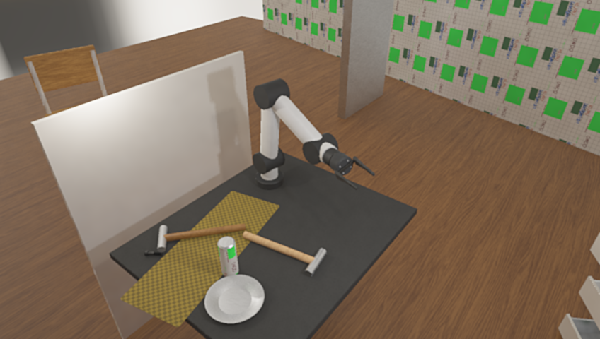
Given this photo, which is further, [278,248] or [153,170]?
[153,170]

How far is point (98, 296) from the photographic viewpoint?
80.58 inches

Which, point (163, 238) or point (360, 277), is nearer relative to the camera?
point (360, 277)

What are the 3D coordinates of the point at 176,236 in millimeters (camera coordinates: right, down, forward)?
(-433, 234, 1411)

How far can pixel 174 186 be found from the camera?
1760 millimetres

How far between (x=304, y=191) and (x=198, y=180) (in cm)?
53.0

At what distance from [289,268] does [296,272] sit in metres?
0.029

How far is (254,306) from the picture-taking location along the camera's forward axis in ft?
3.876

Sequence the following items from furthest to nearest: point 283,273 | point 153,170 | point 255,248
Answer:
1. point 153,170
2. point 255,248
3. point 283,273

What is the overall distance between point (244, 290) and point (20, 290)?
154.4 cm

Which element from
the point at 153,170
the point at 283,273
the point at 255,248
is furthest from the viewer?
the point at 153,170

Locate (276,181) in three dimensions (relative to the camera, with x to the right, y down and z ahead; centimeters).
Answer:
(-9.8, 5.1, 166.0)

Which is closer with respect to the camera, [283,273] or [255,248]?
[283,273]

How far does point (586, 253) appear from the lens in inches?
89.84

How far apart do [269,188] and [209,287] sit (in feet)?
1.724

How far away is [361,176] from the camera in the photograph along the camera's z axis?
9.601ft

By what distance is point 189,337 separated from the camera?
1.854 meters

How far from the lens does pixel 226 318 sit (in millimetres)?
1143

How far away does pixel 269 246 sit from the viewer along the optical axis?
1.376m

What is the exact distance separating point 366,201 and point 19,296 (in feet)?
5.974

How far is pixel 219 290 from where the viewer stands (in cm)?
123.1

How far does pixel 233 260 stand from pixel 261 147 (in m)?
0.510

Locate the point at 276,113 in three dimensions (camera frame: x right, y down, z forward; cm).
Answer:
(-8.6, -20.5, 146.6)
